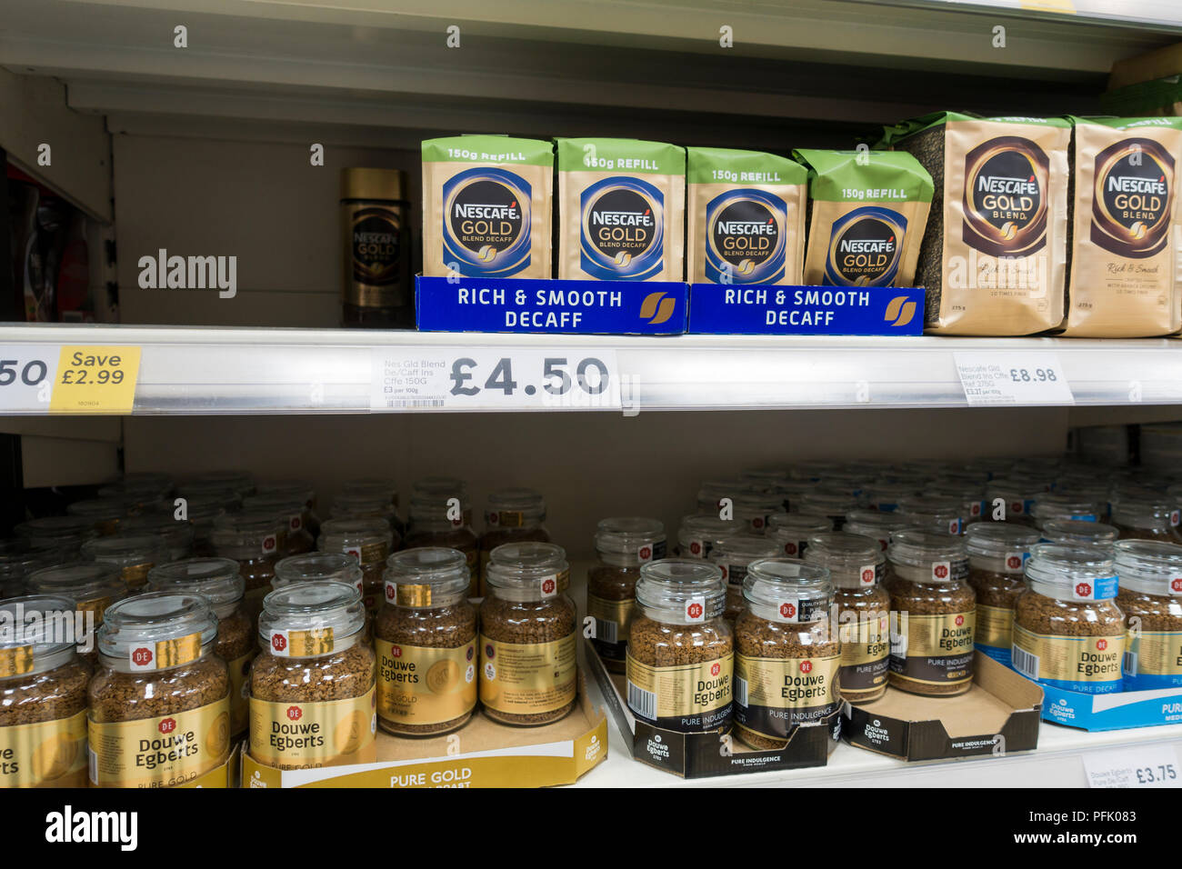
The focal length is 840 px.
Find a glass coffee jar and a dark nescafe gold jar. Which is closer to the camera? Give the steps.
Glass coffee jar: at (157, 693), depth: about 58.1 cm
Dark nescafe gold jar: at (376, 248), depth: about 88.4 cm
Compare the depths: 58.1 < 88.4
Closer: glass coffee jar
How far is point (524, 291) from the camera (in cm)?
65.4
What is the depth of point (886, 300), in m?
0.71
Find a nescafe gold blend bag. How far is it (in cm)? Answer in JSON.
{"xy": [992, 221], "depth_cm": 72.9}
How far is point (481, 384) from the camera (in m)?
0.61
